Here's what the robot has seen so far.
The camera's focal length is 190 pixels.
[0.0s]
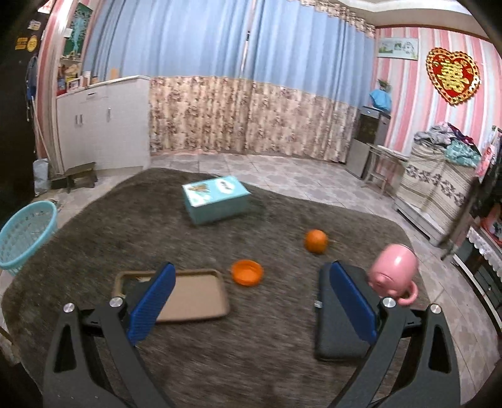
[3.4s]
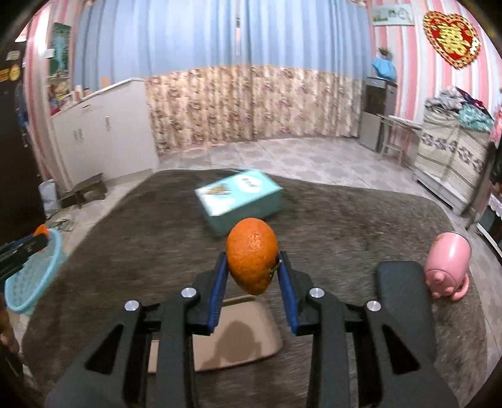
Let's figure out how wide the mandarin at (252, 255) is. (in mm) Around 32 mm, I'd say.
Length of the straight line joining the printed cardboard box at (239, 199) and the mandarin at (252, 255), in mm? Around 170 mm.
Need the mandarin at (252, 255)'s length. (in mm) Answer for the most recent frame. around 49 mm
